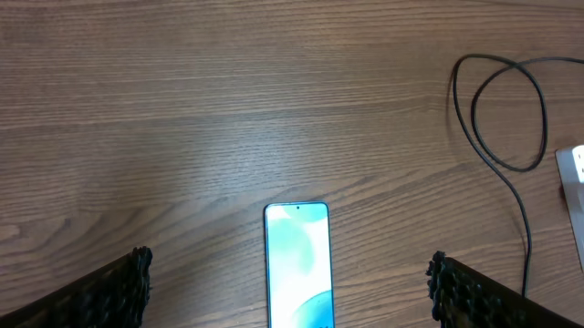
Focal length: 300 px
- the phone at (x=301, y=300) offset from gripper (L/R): 0.010 metres right
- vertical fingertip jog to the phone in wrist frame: 0.207 metres down
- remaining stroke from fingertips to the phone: 0.158 metres
